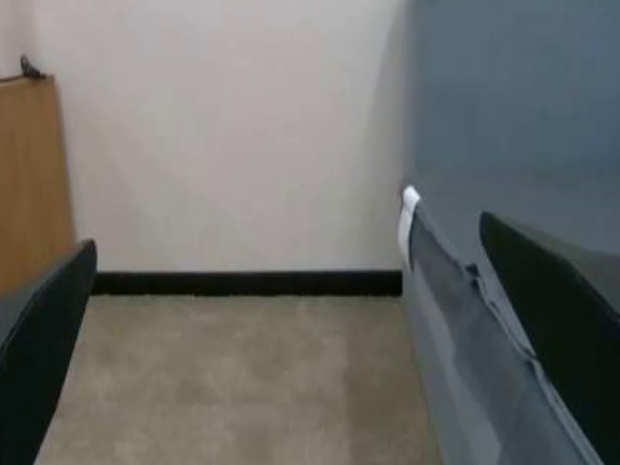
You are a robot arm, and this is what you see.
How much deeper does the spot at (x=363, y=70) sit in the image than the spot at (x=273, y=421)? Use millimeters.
237 millimetres.
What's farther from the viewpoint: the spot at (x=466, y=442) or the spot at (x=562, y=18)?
The spot at (x=562, y=18).
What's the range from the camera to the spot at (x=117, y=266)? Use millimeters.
1188 millimetres.
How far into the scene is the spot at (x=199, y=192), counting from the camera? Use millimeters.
1144 millimetres.
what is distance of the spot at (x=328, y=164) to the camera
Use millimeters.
1129 millimetres.
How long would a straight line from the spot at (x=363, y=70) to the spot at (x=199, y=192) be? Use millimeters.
439 millimetres.
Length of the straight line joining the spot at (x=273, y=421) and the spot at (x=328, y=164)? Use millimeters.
473 millimetres.
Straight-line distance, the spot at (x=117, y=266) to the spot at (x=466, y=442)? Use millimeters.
951 millimetres.
